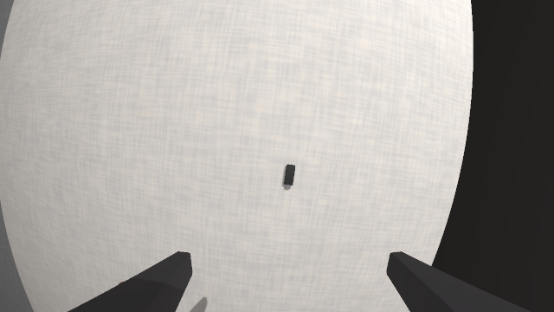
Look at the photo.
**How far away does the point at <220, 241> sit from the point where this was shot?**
The depth is 42.6 cm.

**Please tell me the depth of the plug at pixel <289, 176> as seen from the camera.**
It's roughly 40.0 cm from the lens.

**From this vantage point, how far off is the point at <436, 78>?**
37.8 cm from the camera.

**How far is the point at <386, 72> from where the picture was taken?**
The depth is 37.9 cm.

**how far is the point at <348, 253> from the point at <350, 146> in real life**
Roughly 19.7 cm.

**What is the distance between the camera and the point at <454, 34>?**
I'd estimate 36.3 cm.

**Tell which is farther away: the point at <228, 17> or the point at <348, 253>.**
The point at <348, 253> is the more distant one.

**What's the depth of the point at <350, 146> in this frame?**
Roughly 39.8 cm from the viewpoint.

